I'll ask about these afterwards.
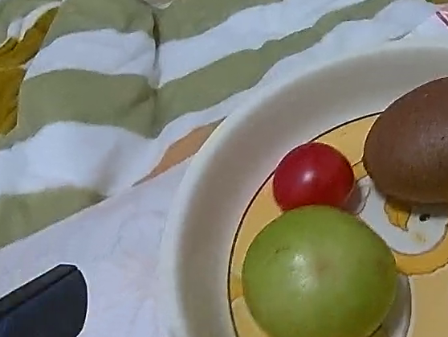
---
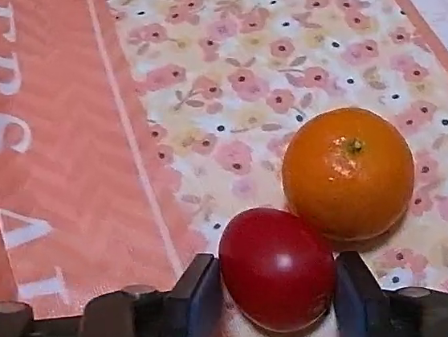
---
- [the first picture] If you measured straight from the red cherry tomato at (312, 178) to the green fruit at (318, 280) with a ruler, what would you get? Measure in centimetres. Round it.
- Straight-line distance, the red cherry tomato at (312, 178) to the green fruit at (318, 280): 6 cm.
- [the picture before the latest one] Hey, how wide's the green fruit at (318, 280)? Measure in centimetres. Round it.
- To grasp the green fruit at (318, 280), the gripper must open about 5 cm.
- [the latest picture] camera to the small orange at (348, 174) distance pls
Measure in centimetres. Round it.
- From where the picture was taken, the small orange at (348, 174) is about 16 cm away.
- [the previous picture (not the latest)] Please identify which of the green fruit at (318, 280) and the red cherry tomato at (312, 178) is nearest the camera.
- Of the green fruit at (318, 280) and the red cherry tomato at (312, 178), the shallower in depth is the green fruit.
